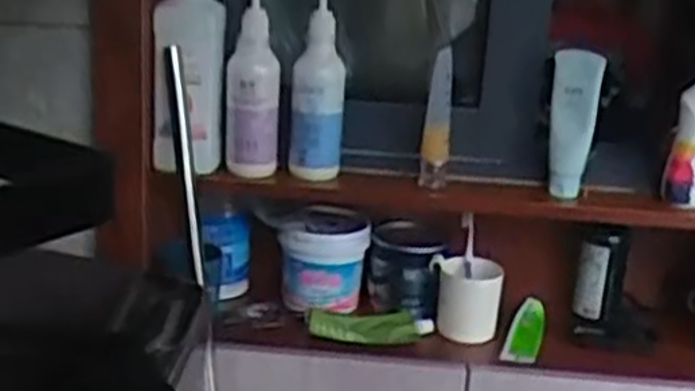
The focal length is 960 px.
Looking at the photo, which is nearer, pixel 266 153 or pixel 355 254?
pixel 266 153

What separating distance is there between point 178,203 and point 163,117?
139mm

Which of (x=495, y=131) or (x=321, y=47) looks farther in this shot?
(x=495, y=131)

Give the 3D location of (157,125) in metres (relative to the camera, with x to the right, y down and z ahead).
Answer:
(-0.223, -0.082, 1.121)

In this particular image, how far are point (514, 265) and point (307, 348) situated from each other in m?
0.328

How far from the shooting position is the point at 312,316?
4.089 feet

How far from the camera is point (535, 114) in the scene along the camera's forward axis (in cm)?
133.9

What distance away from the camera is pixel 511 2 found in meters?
1.211

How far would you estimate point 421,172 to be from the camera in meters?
1.204

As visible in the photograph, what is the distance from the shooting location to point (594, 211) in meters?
1.130

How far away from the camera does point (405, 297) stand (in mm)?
1311

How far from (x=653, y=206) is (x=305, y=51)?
1.516 feet

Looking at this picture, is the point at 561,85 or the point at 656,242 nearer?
the point at 561,85

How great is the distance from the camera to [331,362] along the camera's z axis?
47.71 inches

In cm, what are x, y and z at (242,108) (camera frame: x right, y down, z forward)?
(-12.7, -10.6, 115.6)

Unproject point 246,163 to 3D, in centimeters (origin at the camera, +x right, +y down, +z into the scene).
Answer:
(-12.4, -4.0, 117.2)

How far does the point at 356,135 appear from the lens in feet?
3.983

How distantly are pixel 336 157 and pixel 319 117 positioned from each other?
0.061 metres

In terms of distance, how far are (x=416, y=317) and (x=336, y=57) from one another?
0.368m

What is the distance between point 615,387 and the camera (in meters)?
1.187

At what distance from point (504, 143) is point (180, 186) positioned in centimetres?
44.2
